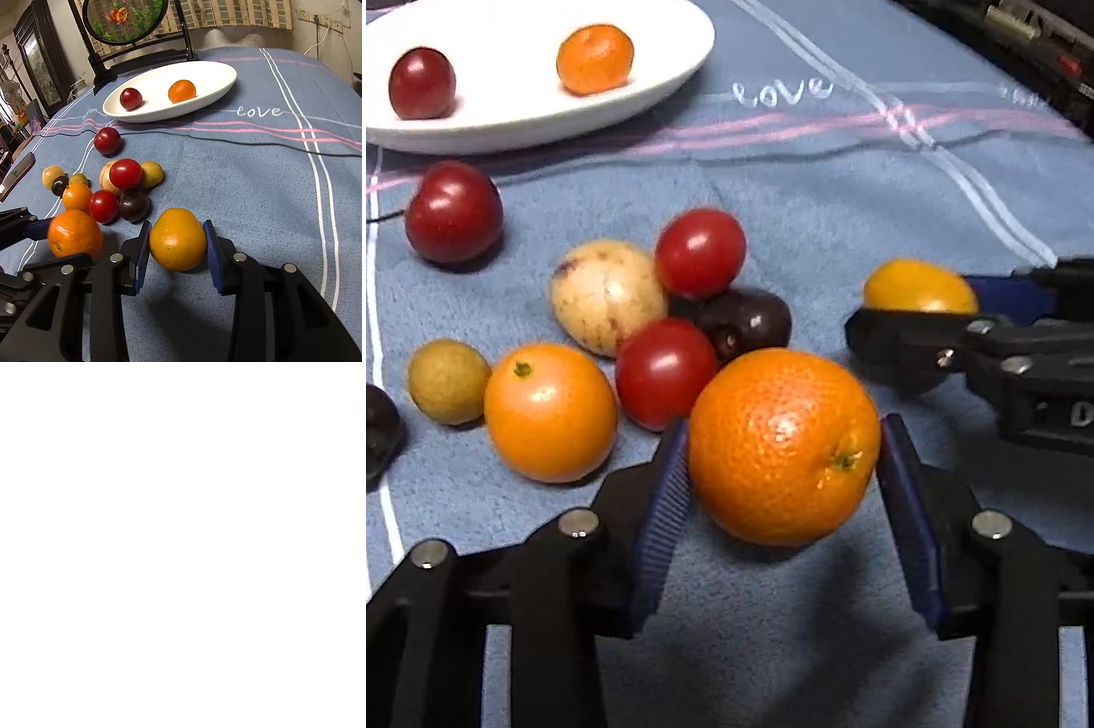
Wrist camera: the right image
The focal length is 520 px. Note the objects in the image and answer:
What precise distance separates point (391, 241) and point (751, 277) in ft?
0.500

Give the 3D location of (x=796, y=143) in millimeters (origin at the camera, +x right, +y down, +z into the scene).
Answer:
(34, -116, 255)

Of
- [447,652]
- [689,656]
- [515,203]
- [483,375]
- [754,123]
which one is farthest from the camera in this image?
[754,123]

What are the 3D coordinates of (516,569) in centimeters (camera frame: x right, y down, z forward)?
(-3.3, 3.3, 7.1)

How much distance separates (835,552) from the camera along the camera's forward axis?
14.0cm

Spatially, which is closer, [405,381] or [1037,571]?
[1037,571]

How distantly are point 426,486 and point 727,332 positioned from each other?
10.5 centimetres

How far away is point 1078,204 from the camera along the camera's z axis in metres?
0.271

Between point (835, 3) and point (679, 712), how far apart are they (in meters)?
0.548

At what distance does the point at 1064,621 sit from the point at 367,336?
0.212 metres

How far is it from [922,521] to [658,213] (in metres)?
0.169

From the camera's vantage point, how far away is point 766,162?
243 mm

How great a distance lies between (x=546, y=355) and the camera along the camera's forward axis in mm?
126

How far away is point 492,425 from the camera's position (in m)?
0.123

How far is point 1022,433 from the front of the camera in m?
0.095

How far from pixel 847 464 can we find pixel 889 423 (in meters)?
0.017

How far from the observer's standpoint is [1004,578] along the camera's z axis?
0.063 metres

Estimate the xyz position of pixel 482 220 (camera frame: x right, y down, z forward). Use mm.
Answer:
(-91, -49, 168)

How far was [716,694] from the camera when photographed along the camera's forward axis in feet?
0.372

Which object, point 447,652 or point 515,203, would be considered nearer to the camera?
point 447,652

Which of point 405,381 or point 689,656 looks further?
point 405,381

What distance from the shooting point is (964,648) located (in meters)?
0.123

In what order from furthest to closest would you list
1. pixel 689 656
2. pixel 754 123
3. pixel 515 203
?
pixel 754 123, pixel 515 203, pixel 689 656
